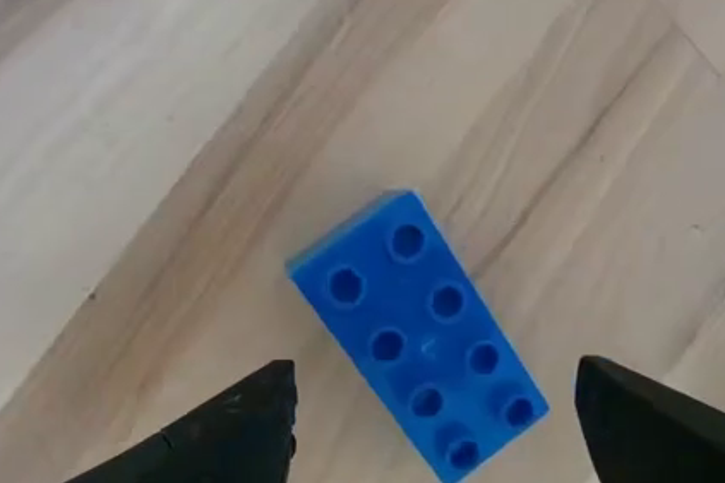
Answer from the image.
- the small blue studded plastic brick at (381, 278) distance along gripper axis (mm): 16
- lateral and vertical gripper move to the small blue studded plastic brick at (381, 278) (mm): 11 to the left, then 17 up
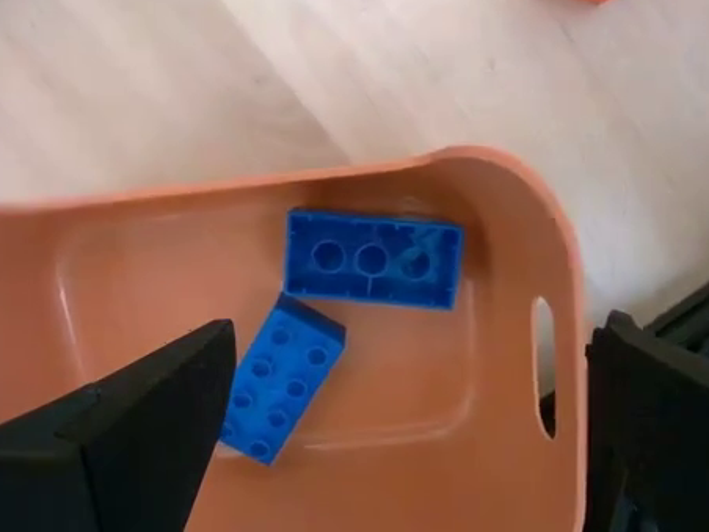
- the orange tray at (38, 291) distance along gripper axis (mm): 90
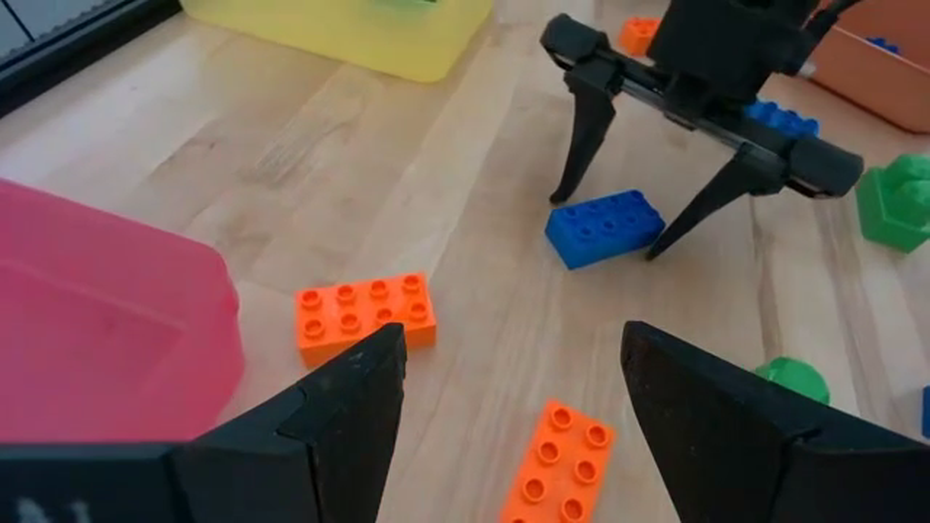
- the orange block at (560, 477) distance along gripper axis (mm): 52
